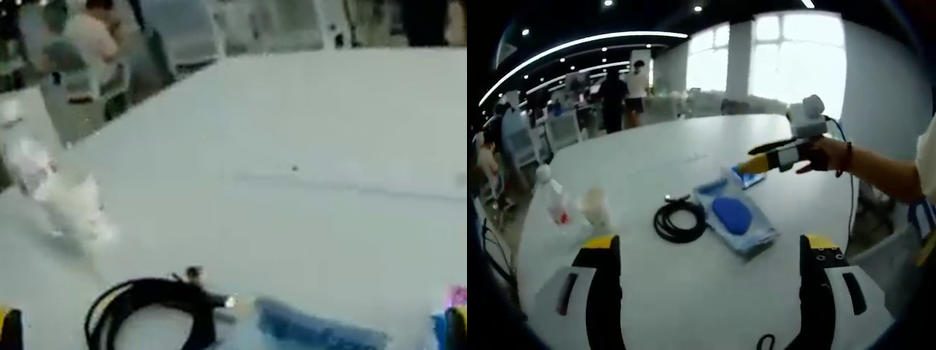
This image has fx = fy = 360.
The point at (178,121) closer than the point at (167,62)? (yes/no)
yes
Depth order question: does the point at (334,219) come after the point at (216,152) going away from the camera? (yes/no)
no
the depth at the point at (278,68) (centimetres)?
87.2 cm
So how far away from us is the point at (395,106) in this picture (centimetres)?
52.0 cm
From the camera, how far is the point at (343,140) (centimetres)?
46.8 cm
